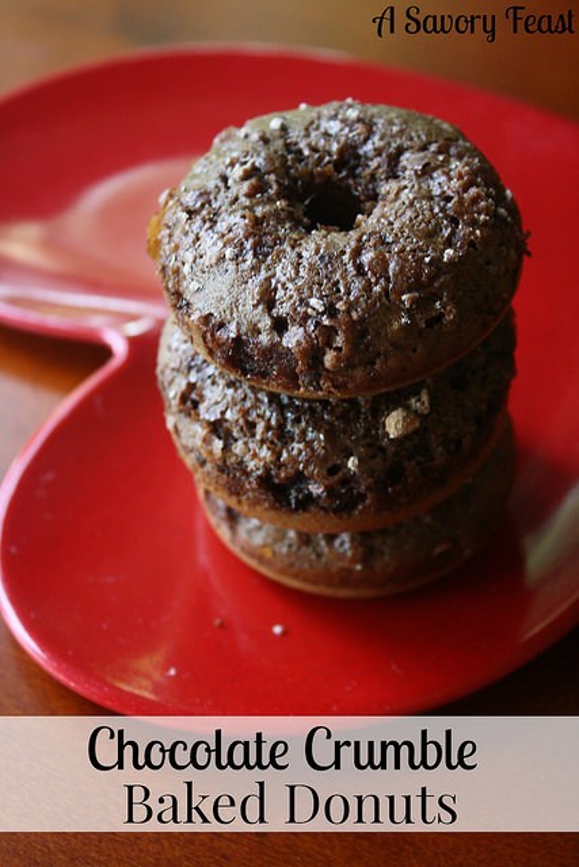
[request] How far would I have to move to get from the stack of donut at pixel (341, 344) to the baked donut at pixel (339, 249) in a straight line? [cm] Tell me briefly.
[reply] Estimated: 2.1 cm.
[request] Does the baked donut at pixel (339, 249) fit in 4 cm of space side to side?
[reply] No
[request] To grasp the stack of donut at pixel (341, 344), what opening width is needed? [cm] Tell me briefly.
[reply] Around 7.8 cm, I'd say.
